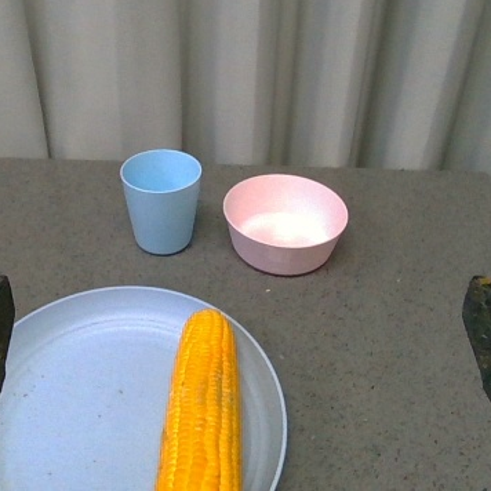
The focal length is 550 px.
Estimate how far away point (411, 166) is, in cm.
70.0
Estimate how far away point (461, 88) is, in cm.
67.1
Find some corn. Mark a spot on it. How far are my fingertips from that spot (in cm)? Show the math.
Where the fingertips would meet: at (225, 290), depth ≈ 10.0 cm
Corn: at (202, 422), depth ≈ 32.8 cm
Forward = object depth - fingertip depth = 32.8 - 10.0 = 22.8 cm
Right of the fingertips ≈ 0.4 cm
Down from the fingertips ≈ 13.1 cm
Distance = sqrt(forward^2 + right^2 + down^2) = sqrt(22.8^2 + 0.4^2 + 13.1^2) = 26.3 cm
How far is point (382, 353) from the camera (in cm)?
43.9
